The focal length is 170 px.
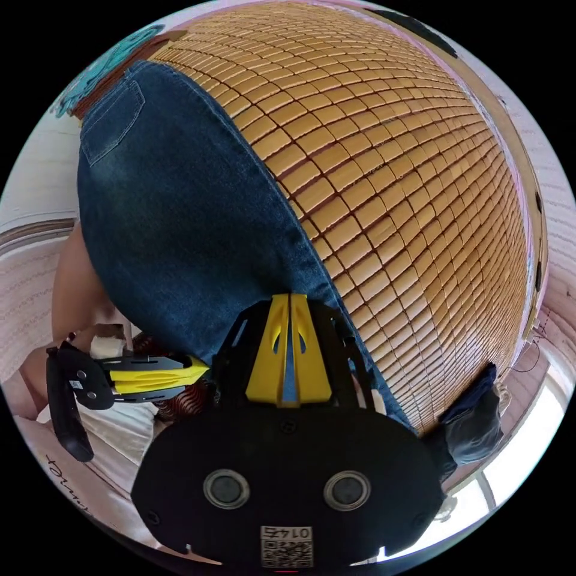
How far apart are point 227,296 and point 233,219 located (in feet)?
0.321

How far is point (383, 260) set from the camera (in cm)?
22.5

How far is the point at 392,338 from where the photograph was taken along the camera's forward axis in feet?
0.873

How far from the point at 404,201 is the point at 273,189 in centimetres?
19.8

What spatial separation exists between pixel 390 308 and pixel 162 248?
1.164 feet

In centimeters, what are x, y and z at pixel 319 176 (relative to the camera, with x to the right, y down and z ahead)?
(3.8, -15.2, 18.7)

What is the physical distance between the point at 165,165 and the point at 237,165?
0.105 meters

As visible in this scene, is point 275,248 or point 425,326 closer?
point 275,248

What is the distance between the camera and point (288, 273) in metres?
0.208

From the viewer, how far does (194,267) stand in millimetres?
197

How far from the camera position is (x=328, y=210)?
7.93 inches

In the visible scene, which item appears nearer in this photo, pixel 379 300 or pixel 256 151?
pixel 256 151

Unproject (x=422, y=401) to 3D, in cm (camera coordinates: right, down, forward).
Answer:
(38.6, 31.3, 33.4)

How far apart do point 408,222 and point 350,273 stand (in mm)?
129

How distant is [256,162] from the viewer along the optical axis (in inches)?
6.22

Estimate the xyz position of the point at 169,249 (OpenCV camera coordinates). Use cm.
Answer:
(-16.1, -5.8, 18.7)

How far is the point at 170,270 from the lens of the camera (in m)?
0.196

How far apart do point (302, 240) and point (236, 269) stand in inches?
3.50

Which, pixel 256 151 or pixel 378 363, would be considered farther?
pixel 378 363

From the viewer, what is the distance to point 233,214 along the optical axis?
17.9cm

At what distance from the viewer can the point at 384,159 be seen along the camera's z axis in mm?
178
